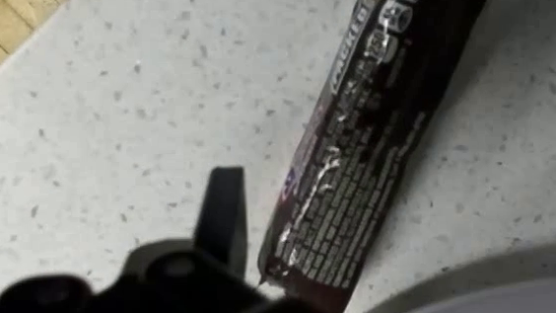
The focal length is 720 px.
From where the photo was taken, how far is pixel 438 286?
0.804ft

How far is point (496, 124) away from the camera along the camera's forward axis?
0.728ft

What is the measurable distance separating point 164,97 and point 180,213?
0.040 meters

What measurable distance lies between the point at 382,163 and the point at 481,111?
1.69 inches

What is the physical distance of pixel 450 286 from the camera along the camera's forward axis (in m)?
0.245

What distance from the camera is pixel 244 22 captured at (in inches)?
8.36

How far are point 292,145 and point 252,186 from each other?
0.019 meters

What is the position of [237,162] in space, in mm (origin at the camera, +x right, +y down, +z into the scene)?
(-13, 2, 230)

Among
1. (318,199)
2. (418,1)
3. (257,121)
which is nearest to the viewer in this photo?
(418,1)

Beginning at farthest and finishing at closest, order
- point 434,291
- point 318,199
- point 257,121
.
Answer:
point 434,291 → point 257,121 → point 318,199

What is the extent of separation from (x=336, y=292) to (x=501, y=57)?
3.38 inches

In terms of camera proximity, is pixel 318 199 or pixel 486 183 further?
pixel 486 183

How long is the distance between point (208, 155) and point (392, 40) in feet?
0.243

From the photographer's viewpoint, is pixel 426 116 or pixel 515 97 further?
pixel 515 97

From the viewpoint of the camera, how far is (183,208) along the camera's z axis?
0.237 metres

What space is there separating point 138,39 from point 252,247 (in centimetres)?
7.8

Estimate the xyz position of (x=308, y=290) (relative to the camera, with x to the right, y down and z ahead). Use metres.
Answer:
(0.009, 0.039, 0.215)

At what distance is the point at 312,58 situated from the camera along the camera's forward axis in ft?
0.709

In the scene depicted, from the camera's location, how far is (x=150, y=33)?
0.215m

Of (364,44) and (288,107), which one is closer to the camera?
(364,44)

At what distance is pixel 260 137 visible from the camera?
0.226m

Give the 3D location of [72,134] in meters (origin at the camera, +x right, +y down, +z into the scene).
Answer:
(-0.064, -0.007, 0.228)

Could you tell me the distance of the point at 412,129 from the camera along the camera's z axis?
19.7cm
